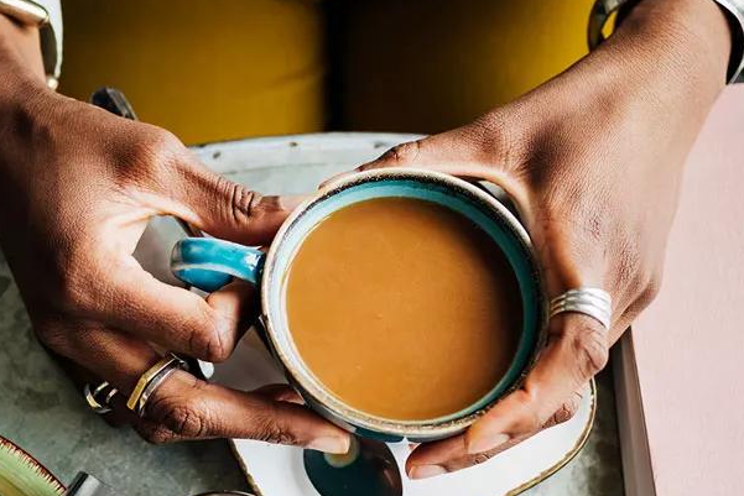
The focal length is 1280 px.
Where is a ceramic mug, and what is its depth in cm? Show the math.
Pixel: (290, 239)
Edge pixels: (171, 265), (546, 306)
Size in the image = sqrt((546 - 171)**2 + (306 - 265)**2) = 377 px
True size ~ 12.9 cm
Distance from the camera = focal length * true size / size in the image = 1280 * 12.9 / 377 = 43.8 cm
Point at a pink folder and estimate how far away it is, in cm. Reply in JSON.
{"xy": [743, 360], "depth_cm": 52.0}
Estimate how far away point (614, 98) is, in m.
0.509
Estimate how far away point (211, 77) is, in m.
0.684
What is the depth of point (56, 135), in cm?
49.5
